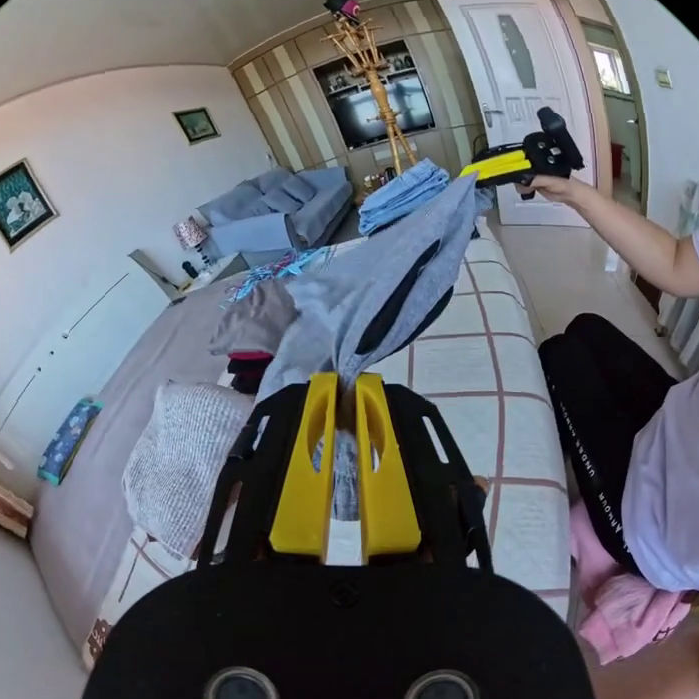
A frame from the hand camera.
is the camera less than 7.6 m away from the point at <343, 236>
Yes.

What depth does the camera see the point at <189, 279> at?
Approx. 2.46 m.

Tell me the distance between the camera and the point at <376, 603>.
Approx. 0.04 m.

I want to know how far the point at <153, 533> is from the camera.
Approx. 0.38 m.

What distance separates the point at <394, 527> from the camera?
Approx. 0.06 m.

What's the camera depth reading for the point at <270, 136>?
Approx. 3.60 m.

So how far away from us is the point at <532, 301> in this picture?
Approx. 1.60 m.

